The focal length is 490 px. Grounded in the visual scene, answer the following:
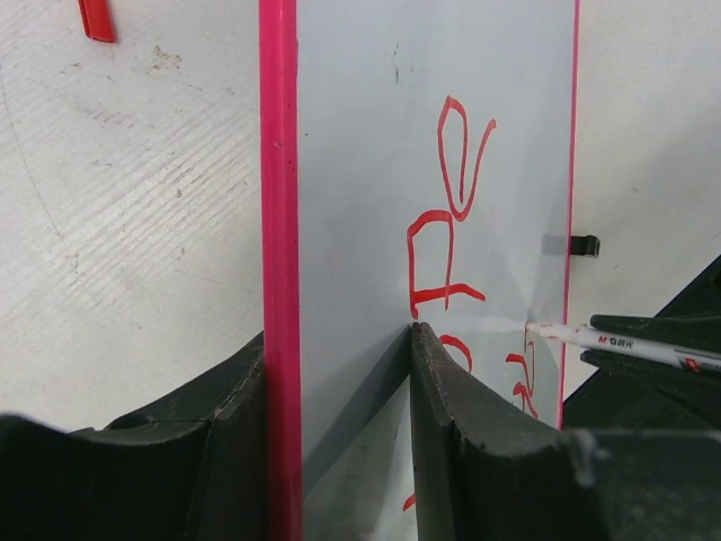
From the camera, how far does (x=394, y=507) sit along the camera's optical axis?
0.142 metres

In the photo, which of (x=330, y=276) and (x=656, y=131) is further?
(x=656, y=131)

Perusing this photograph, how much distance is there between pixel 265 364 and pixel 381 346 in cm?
3.7

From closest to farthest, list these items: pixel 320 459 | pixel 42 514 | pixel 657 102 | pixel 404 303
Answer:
pixel 42 514 → pixel 320 459 → pixel 404 303 → pixel 657 102

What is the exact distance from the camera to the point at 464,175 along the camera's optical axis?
0.172 m

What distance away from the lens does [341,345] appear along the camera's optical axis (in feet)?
0.378

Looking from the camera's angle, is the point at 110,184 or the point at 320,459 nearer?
the point at 320,459

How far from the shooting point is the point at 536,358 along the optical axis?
10.65 inches

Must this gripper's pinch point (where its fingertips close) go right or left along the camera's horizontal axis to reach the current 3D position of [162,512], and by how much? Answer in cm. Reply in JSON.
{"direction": "left", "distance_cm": 2.0}

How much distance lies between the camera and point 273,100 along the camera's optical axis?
9.6 centimetres

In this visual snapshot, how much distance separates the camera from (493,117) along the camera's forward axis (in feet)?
0.634

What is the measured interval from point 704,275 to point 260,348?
39.7 centimetres

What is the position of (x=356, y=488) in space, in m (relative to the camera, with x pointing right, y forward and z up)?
(-0.001, 0.124, -0.056)

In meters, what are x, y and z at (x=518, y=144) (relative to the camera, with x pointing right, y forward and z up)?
(0.072, 0.222, 0.057)

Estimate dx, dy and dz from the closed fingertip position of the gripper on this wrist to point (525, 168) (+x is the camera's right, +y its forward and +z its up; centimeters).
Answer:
(8.3, 8.4, 6.8)

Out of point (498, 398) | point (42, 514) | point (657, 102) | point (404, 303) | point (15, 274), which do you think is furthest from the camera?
point (657, 102)

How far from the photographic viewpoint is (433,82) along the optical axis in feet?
0.487

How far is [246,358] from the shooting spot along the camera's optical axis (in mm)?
109

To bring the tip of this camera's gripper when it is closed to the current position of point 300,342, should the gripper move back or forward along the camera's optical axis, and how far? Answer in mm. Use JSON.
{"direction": "back", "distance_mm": 46}

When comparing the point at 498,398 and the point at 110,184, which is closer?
the point at 498,398

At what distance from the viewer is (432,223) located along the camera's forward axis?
0.153 meters

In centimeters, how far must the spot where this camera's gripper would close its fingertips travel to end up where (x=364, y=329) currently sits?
2.7

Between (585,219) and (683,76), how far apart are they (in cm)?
12.9

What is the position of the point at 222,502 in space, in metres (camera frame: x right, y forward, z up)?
(-0.021, 0.073, -0.035)

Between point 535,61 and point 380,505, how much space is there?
0.710ft

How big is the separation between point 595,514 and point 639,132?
1.273 ft

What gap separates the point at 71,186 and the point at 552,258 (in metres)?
0.280
